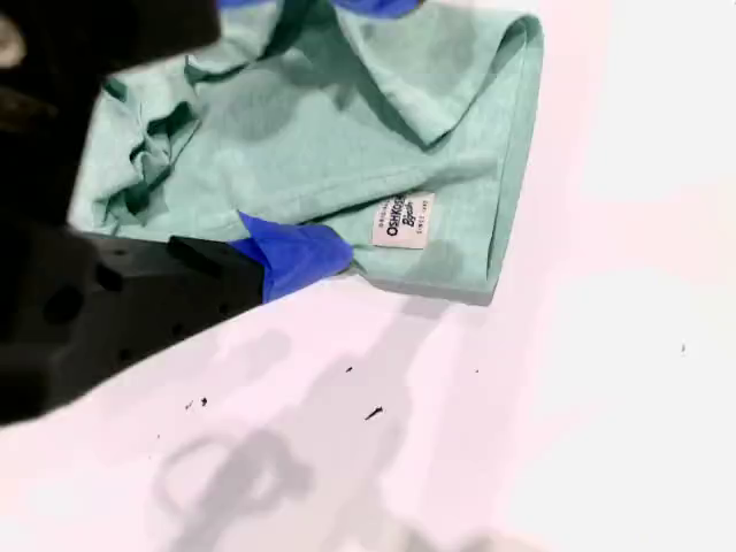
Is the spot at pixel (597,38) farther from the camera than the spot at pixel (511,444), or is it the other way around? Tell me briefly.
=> That would be the spot at pixel (597,38).
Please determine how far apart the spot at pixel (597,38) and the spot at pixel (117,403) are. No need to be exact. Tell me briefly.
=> Approximately 0.25 m.
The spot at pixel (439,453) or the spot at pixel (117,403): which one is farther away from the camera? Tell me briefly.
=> The more distant is the spot at pixel (117,403).
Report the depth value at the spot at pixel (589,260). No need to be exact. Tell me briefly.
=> Close to 0.16 m.
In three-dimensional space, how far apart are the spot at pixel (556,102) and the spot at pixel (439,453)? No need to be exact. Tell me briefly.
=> Estimated: 0.14 m.
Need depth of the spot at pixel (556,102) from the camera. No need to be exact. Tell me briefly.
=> 0.18 m or so.
